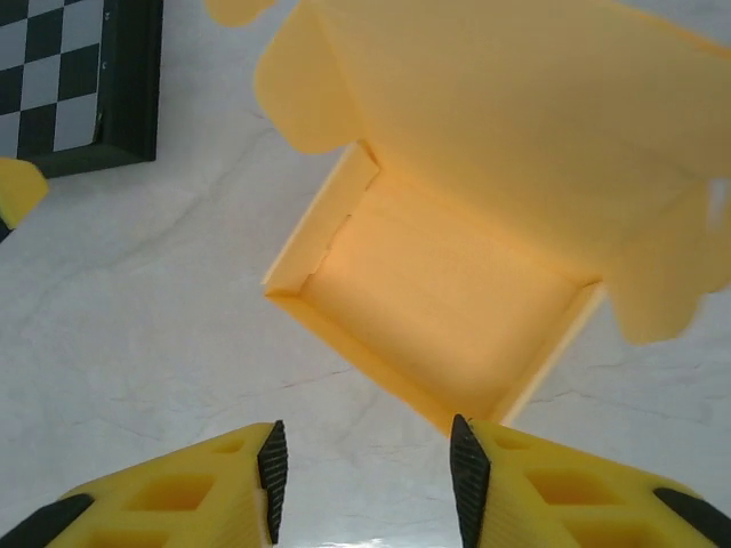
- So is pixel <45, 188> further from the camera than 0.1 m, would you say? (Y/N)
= Y
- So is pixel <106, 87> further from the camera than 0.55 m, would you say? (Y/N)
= N
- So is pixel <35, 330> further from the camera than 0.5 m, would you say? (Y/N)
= N
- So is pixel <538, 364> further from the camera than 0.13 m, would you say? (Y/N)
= Y
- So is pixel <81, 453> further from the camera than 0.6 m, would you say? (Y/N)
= N
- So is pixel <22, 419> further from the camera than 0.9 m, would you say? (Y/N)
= N
